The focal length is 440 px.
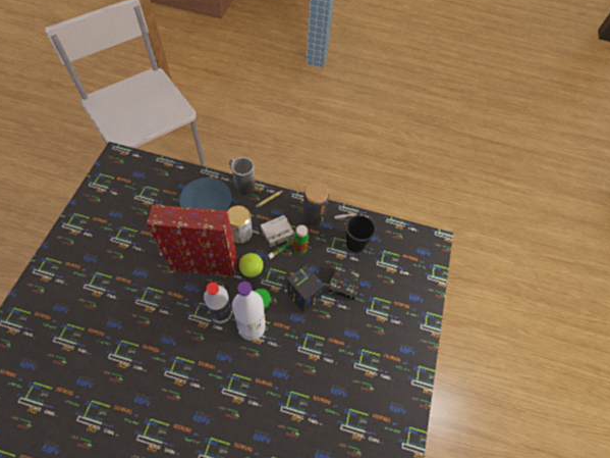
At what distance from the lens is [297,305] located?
1301 millimetres

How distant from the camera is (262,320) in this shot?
1172mm

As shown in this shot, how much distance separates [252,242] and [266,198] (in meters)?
0.170

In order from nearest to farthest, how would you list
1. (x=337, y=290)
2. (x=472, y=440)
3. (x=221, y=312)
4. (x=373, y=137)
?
(x=221, y=312), (x=337, y=290), (x=472, y=440), (x=373, y=137)

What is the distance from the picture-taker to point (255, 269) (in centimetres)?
130.4

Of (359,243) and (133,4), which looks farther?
(133,4)

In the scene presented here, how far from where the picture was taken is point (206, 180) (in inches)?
58.67

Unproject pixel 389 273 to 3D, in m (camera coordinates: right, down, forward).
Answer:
(0.262, 0.139, 1.377)

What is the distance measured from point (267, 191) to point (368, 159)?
53.16 inches

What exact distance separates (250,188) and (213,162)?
125.9 cm

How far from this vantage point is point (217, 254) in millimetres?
1221

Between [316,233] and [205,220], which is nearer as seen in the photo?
[205,220]

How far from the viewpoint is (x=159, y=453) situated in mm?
1108

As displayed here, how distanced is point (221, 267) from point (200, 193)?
0.313 m

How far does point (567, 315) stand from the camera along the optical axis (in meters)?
2.284

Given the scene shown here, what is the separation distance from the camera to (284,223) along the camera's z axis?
1415mm

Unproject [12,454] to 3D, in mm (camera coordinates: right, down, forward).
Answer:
(-712, 548, 1092)
